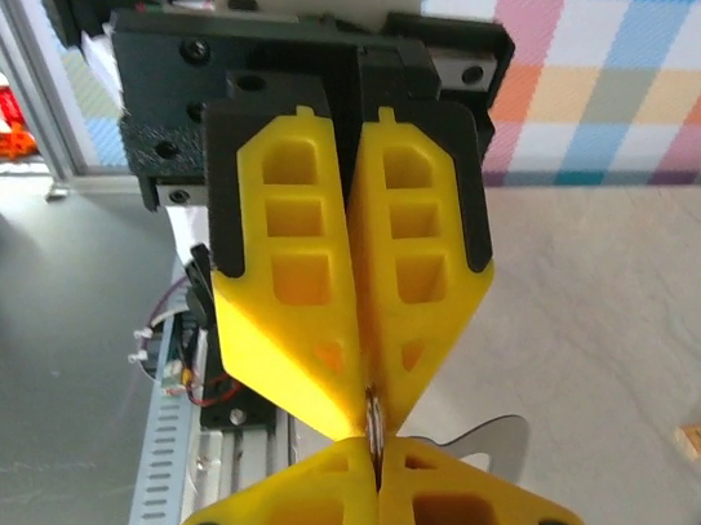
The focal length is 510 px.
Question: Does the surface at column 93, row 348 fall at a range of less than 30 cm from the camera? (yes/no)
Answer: No

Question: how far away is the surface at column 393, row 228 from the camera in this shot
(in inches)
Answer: Close to 4.1 in.

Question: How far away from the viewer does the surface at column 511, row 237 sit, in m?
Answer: Its depth is about 0.677 m.

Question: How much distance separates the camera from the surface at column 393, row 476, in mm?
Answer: Roughly 74 mm.

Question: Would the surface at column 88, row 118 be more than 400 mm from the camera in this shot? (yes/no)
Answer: Yes

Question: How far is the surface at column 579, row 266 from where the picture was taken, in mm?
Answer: Around 646 mm.

